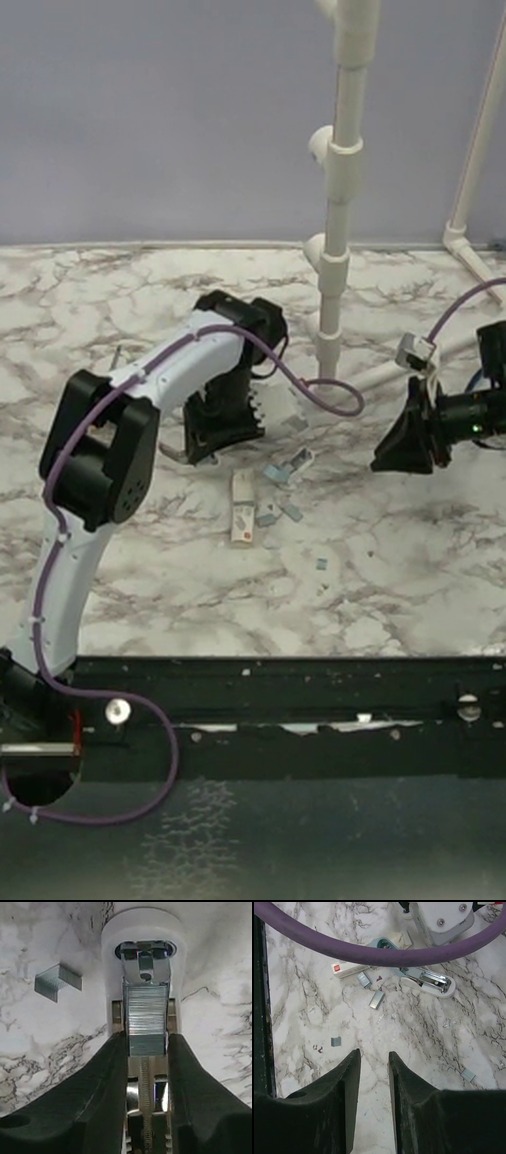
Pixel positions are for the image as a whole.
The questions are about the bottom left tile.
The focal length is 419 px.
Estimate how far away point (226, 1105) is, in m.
0.083
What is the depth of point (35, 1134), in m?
0.063
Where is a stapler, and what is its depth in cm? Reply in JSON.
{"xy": [142, 942], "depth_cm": 13.3}
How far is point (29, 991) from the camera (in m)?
0.159
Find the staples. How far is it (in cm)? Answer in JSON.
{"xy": [145, 1019], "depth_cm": 14.3}
